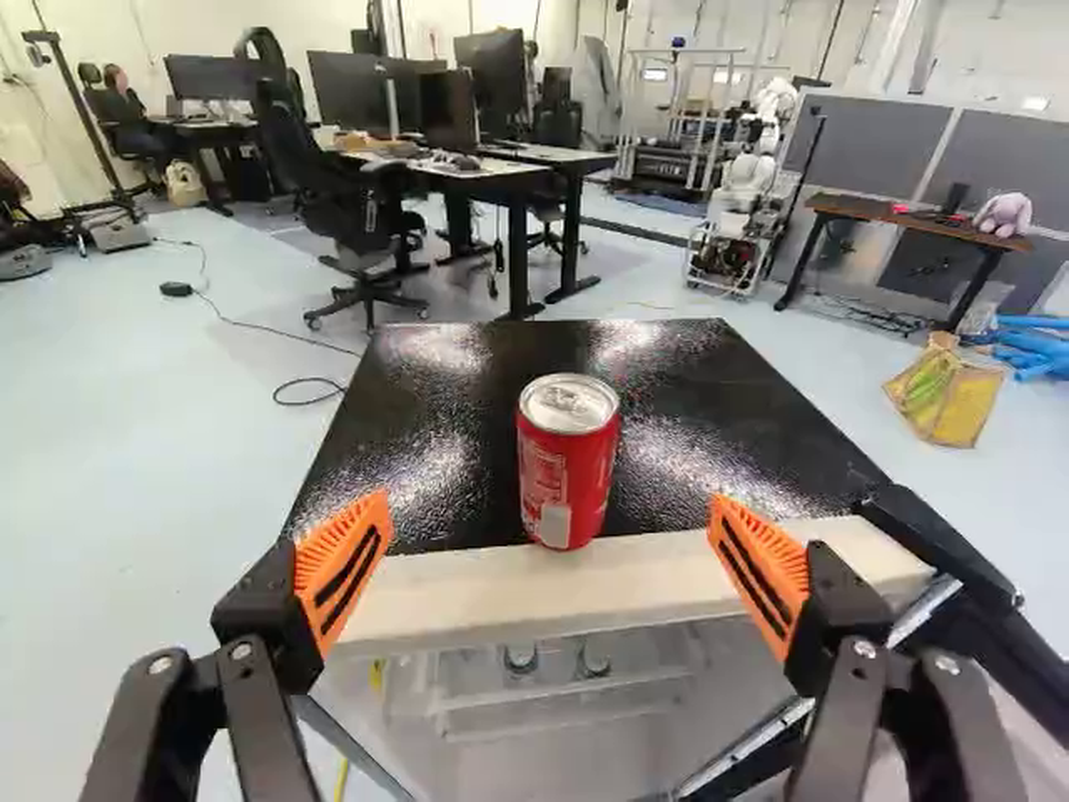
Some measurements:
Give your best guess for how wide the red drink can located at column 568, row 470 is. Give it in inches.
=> 2.1 inches.
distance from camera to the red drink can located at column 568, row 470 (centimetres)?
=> 21.6 centimetres.
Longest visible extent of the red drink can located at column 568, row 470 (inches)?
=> 4.5 inches.
